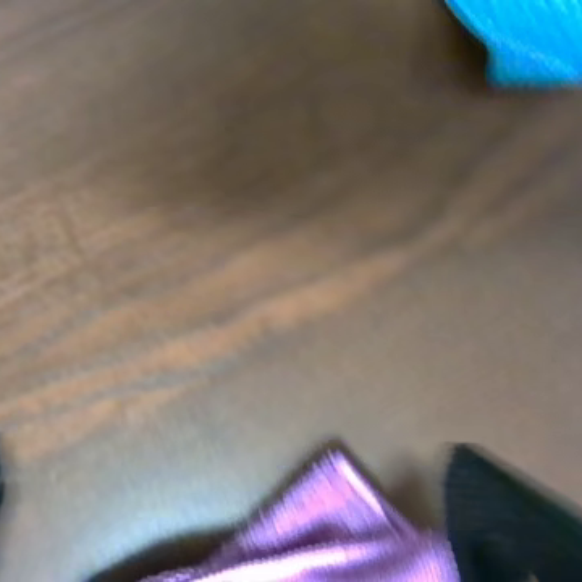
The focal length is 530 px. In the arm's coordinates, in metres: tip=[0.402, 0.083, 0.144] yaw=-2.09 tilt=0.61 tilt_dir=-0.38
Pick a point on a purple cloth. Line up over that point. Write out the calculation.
Purple cloth: pixel (330, 535)
Where the gripper would land: (252, 419)
Offset right in the image ≈ 0.034 m
Offset up in the image ≈ -0.048 m
Image right, in the arm's axes = (cos(yaw), sin(yaw)) = (cos(-2.09), sin(-2.09)) = (-0.496, -0.868)
Image up, in the arm's axes = (-sin(yaw), cos(yaw)) = (0.868, -0.496)
Move = offset right × image right + offset up × image up = 0.034 × (-0.496, -0.868) + (-0.048) × (0.868, -0.496) = (-0.059, -0.006) m
Goal = tip + move = (0.402, 0.083) + (-0.059, -0.006) = (0.343, 0.077) m
Length of the move = √((-0.059)² + (-0.006)²) = 0.059 m
Lined up before the move (within 0.02 m)? 0.059 ≥ 0.02, so no
